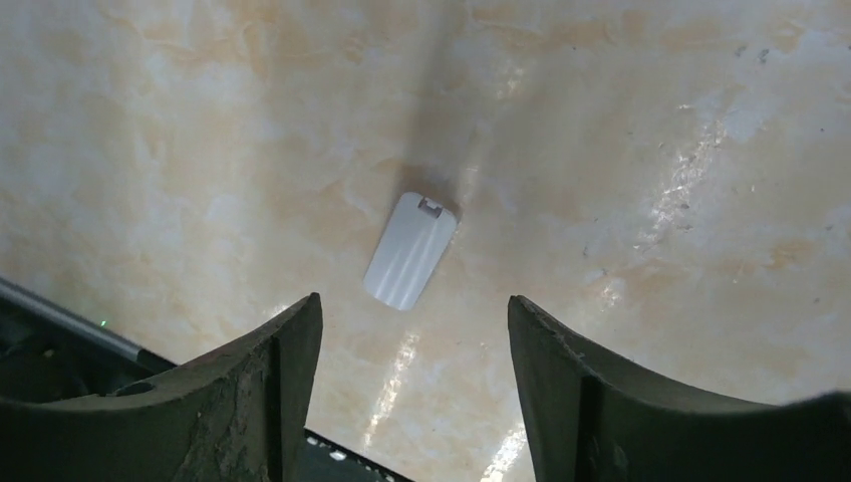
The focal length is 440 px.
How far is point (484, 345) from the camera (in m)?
0.212
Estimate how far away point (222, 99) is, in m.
0.196
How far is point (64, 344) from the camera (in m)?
0.285
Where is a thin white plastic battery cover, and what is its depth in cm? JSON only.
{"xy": [423, 223], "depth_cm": 19.4}
